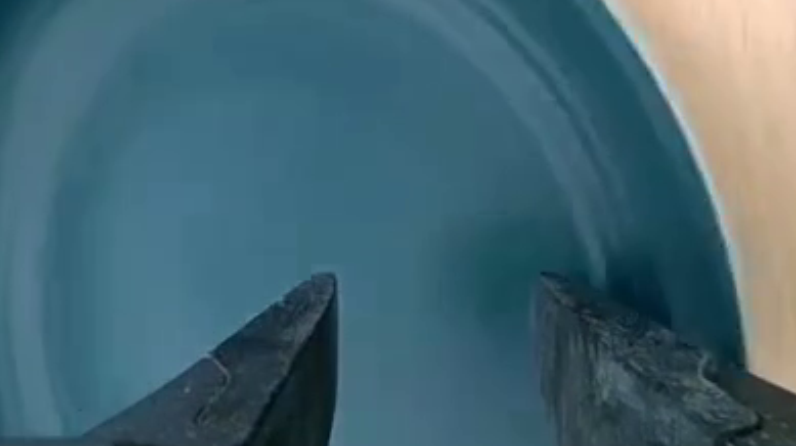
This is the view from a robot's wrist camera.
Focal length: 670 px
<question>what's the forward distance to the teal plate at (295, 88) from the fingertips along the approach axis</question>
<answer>~4.4 cm.</answer>
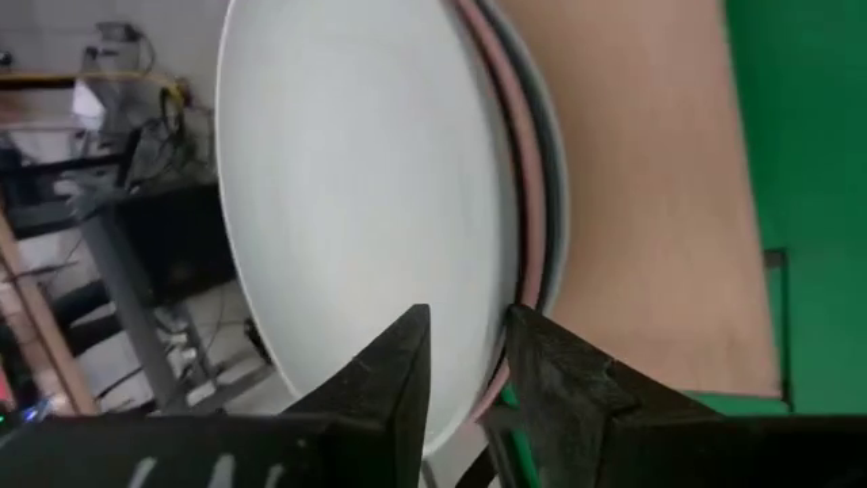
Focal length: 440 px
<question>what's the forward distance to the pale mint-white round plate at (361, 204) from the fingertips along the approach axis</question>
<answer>~9.4 cm.</answer>
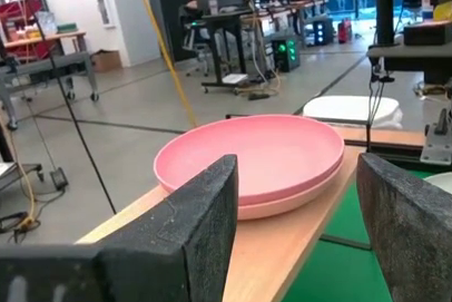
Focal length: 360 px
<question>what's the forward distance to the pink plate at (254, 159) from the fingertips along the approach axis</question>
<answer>~27.6 cm.</answer>
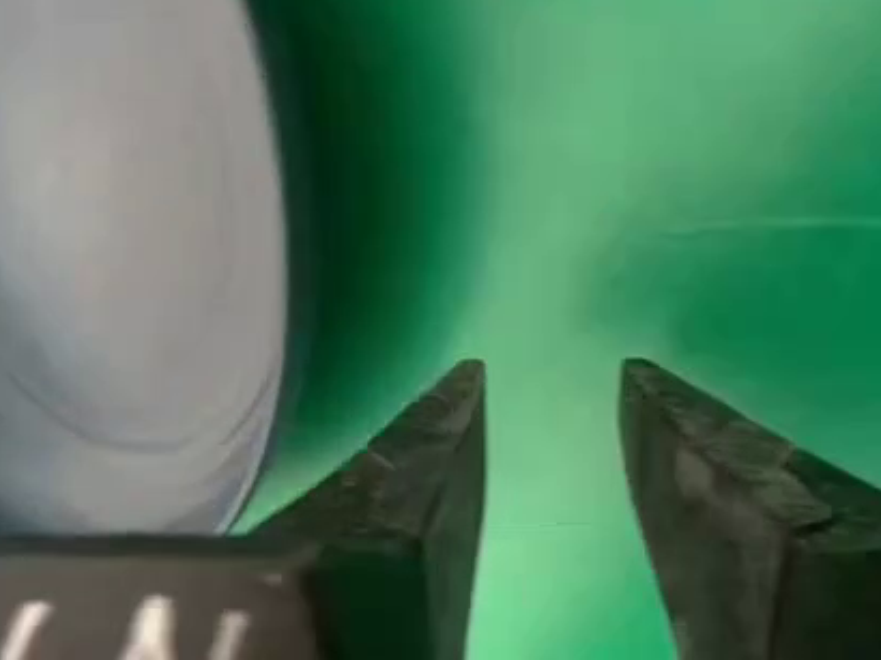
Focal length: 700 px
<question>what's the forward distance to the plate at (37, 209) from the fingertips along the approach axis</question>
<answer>~8.9 cm.</answer>
